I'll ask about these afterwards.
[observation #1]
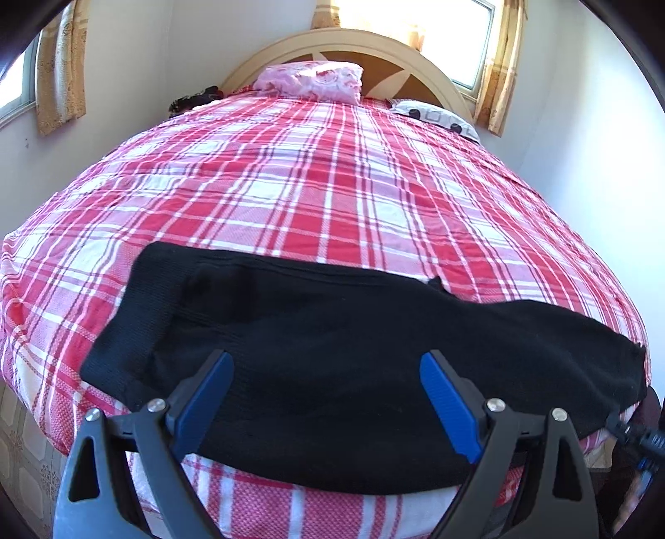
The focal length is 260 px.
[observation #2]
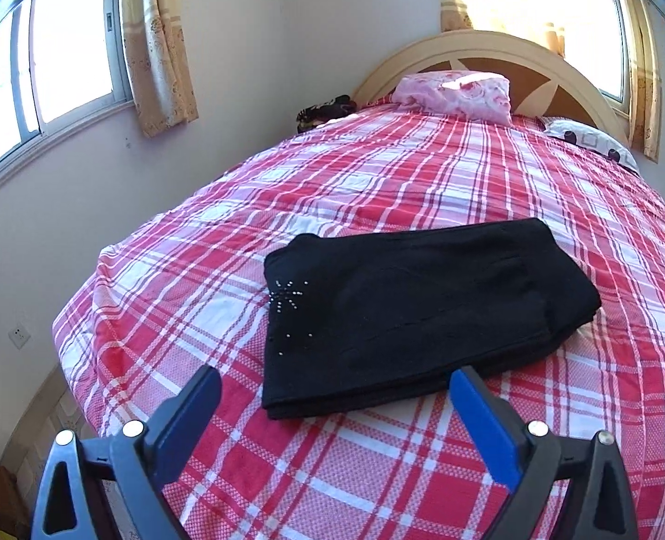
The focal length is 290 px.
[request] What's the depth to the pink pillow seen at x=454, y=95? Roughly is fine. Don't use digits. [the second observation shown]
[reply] Ninety-nine centimetres.
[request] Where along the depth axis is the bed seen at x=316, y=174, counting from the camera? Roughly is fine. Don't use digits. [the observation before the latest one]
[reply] Thirty-six centimetres.
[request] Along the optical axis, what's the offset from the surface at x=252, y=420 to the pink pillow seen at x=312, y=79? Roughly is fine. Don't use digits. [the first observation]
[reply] Eighty-four centimetres.
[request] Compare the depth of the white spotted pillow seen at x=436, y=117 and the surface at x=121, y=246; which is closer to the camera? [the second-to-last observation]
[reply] The surface at x=121, y=246.
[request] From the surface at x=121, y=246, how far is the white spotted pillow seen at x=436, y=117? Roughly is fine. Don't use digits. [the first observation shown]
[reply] One hundred sixty-one centimetres.
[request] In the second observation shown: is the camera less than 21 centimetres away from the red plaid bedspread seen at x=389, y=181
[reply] Nope.
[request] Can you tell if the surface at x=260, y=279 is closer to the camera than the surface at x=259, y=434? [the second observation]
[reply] Nope.
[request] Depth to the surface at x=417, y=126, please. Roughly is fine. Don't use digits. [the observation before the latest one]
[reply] Ninety-six centimetres.
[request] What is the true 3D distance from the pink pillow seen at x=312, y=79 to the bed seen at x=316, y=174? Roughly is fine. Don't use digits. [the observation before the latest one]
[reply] One hundred five centimetres.
